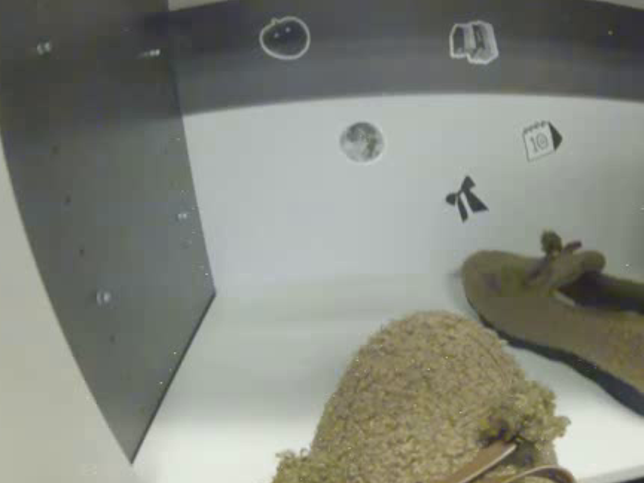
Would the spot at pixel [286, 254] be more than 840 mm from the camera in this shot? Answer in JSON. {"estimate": false}
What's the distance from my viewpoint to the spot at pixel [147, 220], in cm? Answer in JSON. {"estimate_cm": 33.8}
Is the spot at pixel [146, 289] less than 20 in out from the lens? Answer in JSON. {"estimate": true}
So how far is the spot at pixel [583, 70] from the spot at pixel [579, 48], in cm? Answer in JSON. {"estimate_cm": 2.6}
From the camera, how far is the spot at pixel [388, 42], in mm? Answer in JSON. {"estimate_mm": 391}
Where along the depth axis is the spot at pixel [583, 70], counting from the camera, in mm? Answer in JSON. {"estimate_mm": 392}
